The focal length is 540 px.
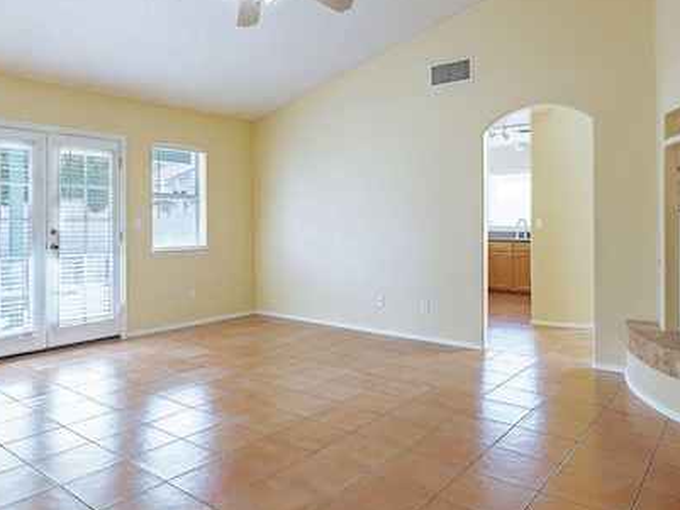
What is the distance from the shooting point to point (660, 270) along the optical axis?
13.7 ft

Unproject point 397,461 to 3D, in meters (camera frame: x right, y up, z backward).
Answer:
(0.29, -1.05, -2.87)

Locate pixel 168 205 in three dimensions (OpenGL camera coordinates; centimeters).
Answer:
(-199, 57, -607)

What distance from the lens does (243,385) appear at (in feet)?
13.4

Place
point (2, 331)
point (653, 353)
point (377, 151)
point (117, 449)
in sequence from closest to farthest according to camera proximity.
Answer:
point (117, 449)
point (653, 353)
point (2, 331)
point (377, 151)

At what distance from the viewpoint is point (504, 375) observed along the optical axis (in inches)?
175

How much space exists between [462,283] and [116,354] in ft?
10.9

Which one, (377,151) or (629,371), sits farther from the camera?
(377,151)

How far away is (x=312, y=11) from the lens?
449 centimetres

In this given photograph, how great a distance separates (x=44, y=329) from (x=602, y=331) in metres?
4.93

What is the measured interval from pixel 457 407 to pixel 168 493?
1952 millimetres

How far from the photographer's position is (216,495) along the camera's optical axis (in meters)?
2.48

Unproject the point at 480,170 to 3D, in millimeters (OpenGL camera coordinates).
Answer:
(1307, 805, -5099)

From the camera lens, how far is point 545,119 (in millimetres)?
6271

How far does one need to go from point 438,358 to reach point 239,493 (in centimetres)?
277

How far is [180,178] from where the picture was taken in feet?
20.3

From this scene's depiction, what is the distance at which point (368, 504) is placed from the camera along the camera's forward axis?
8.02 ft

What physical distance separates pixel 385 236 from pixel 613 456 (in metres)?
3.20

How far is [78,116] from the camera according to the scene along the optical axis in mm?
5103

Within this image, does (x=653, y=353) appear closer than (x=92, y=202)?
Yes

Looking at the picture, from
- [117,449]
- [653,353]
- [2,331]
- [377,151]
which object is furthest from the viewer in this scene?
[377,151]

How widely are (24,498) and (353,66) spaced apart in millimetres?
4941

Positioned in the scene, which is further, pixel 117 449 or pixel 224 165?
pixel 224 165
